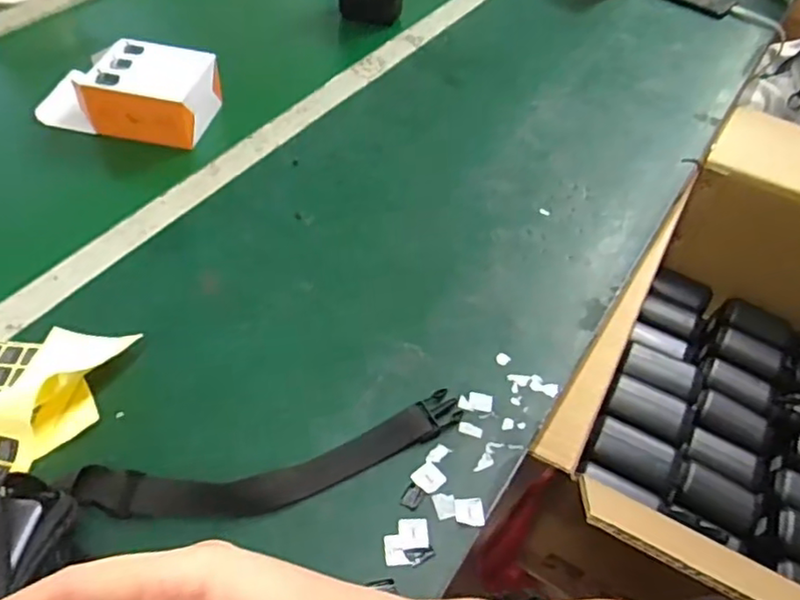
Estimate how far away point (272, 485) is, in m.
0.446
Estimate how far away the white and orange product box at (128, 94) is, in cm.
70.1
